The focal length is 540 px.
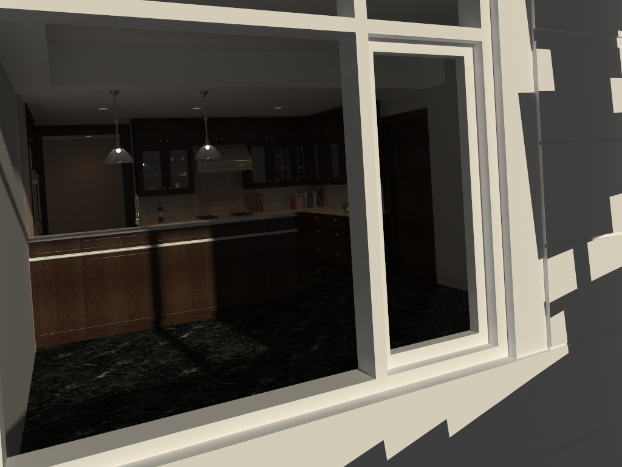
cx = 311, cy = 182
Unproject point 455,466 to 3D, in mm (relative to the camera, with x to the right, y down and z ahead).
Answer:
(672, 1316, 2487)

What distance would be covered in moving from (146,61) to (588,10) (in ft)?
13.9

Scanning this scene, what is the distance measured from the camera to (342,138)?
8.63 metres

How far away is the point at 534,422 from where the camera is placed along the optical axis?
272 centimetres

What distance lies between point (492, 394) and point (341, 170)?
20.5 ft

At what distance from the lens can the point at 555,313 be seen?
2800 millimetres

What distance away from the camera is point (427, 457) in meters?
2.42

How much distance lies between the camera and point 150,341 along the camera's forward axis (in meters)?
5.33

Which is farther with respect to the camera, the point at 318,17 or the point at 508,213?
the point at 508,213

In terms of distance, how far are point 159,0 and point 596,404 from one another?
403 cm

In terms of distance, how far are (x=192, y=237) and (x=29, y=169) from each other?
2155 millimetres

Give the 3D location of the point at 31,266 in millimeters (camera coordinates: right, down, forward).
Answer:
(-2724, 818, 5234)

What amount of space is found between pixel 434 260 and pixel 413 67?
8.43 ft

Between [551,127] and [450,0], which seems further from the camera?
[450,0]

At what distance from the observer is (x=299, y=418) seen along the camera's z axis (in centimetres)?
220

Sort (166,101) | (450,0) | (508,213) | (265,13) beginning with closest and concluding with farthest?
(265,13) → (508,213) → (450,0) → (166,101)

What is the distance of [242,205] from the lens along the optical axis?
31.4ft

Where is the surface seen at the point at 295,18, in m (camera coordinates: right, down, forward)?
(-0.06, -0.68, 2.23)

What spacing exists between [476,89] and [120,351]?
4.08 m

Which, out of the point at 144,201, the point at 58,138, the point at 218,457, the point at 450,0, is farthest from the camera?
the point at 58,138

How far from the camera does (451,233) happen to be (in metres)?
6.82

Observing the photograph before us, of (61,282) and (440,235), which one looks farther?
(440,235)

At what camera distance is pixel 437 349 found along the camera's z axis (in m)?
2.62
